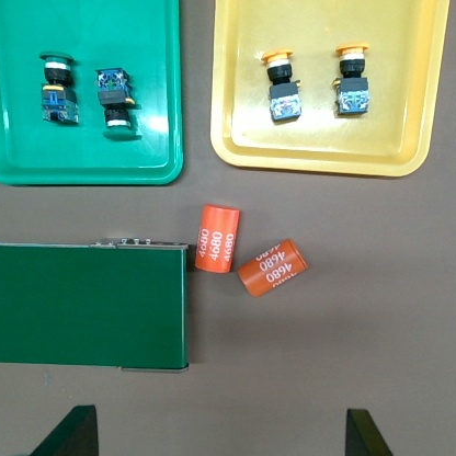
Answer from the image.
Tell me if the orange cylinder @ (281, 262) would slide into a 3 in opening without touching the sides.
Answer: yep
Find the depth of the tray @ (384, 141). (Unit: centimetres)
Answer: 53.6
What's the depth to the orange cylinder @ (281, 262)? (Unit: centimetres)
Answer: 53.4
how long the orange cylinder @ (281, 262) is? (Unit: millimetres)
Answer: 80
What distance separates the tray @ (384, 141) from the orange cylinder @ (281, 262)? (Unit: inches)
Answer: 7.9
